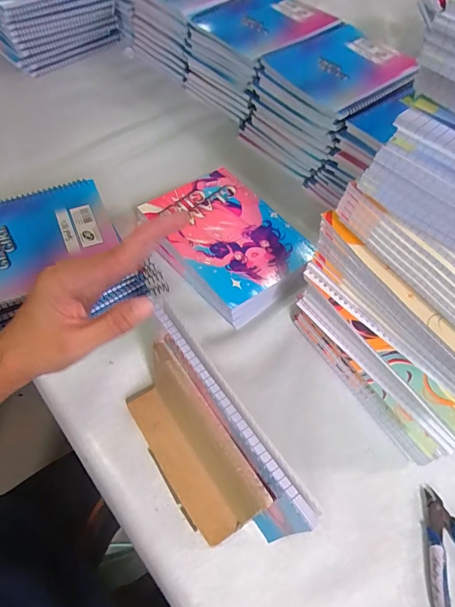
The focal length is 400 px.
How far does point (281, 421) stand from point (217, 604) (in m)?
0.175

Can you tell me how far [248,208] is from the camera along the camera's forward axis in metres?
0.553

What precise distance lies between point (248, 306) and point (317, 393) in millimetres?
126

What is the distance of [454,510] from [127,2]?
0.944m

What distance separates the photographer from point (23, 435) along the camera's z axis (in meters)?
1.200

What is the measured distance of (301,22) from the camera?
2.293 ft

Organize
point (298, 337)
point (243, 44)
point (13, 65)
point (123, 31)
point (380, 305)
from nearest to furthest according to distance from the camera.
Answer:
point (380, 305) < point (298, 337) < point (243, 44) < point (13, 65) < point (123, 31)

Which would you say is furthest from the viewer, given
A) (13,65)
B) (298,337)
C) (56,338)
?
(13,65)

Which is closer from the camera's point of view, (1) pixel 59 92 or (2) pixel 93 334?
(2) pixel 93 334

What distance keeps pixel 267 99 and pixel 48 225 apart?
39.2cm

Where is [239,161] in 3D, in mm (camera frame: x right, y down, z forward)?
(18, -231, 667)

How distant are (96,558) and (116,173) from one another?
0.550 metres

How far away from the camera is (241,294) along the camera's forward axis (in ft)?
1.561

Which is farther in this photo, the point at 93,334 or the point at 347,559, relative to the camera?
the point at 347,559

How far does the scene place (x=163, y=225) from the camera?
24.7cm

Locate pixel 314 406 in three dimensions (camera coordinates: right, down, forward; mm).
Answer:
(95, 114, 451)

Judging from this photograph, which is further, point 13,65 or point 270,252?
point 13,65

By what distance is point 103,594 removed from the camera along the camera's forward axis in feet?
1.521

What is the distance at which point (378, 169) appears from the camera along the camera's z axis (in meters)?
0.282

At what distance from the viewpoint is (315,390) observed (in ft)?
1.513

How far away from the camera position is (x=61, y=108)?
75.9 centimetres

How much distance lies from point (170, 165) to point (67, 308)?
0.468m

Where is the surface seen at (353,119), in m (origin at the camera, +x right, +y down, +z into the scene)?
(0.169, -0.248, 0.568)
